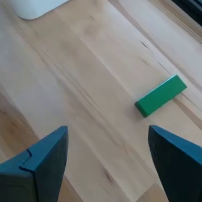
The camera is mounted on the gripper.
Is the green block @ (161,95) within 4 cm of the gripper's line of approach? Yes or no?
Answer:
no
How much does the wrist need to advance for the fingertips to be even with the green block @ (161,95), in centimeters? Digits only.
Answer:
14.1
